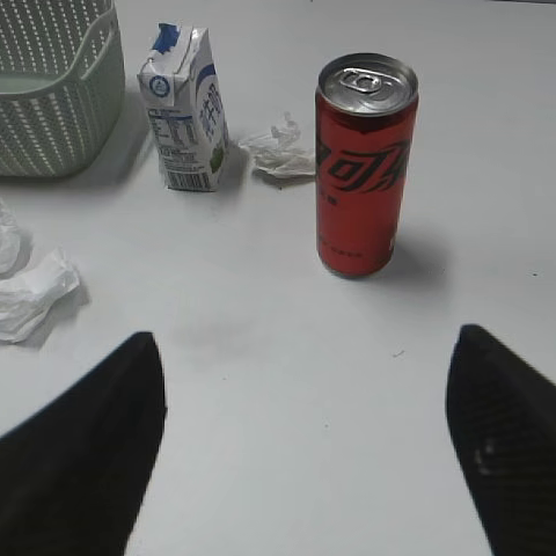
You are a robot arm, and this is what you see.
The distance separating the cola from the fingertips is 21.3 cm.
